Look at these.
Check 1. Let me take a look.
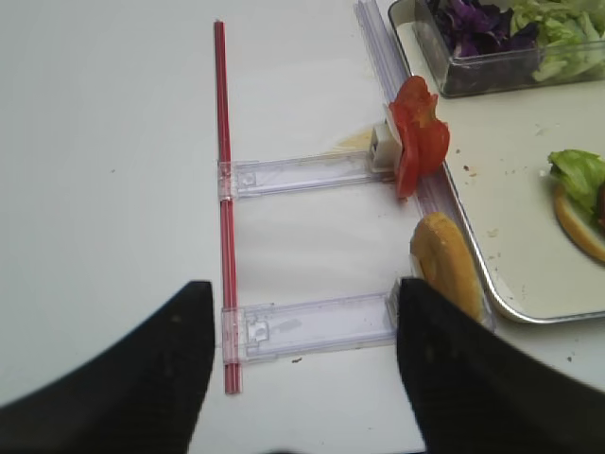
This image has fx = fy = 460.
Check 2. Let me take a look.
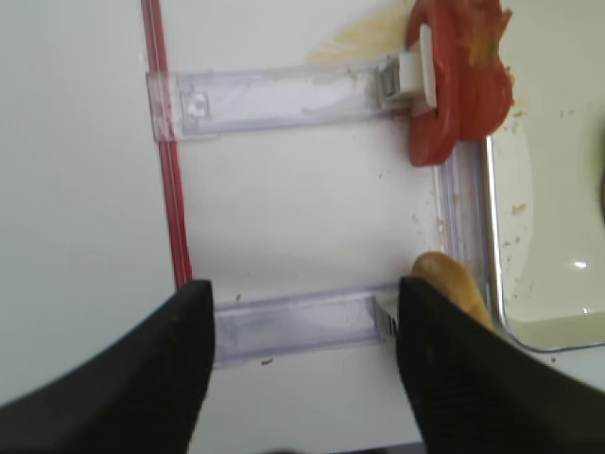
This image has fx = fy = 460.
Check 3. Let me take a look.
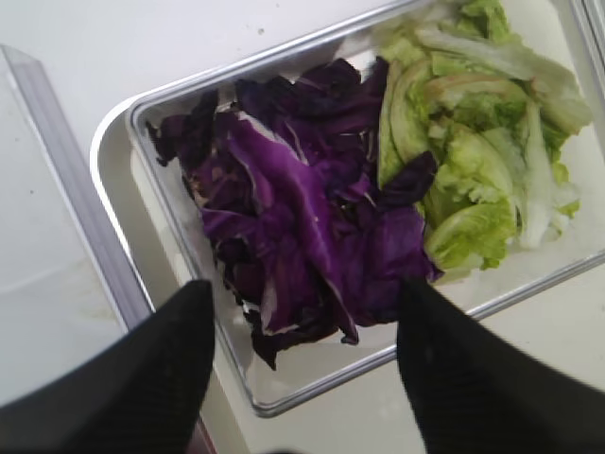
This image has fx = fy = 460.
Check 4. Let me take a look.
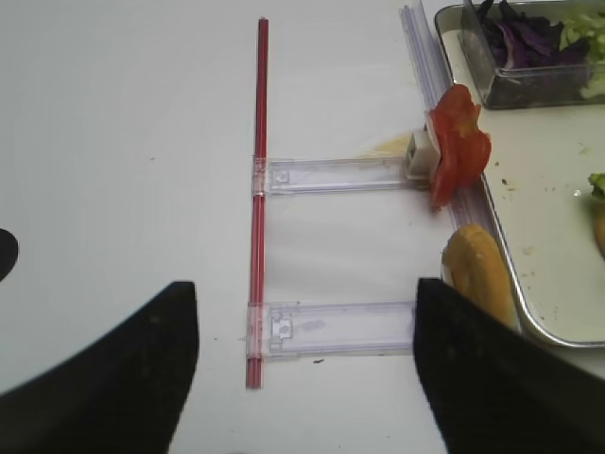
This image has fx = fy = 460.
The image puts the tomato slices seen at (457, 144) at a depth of 36.3 cm.
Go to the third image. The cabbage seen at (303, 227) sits 19.5 cm from the camera.
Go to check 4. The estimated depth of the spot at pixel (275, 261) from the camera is 36.3 cm.
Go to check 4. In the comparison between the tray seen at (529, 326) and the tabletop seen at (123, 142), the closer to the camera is the tray.
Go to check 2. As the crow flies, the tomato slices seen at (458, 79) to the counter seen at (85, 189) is 21.6 cm.
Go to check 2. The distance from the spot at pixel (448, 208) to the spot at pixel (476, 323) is 20.5 cm.
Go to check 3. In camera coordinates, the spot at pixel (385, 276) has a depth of 20.6 cm.
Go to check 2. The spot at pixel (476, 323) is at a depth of 9.2 cm.
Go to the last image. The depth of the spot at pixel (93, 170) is 41.8 cm.
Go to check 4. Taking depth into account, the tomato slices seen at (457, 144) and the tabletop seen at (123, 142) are 29.8 cm apart.
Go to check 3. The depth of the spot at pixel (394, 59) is 21.9 cm.
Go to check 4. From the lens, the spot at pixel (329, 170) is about 41.1 cm away.
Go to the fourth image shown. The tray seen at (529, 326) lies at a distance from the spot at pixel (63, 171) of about 39.8 cm.
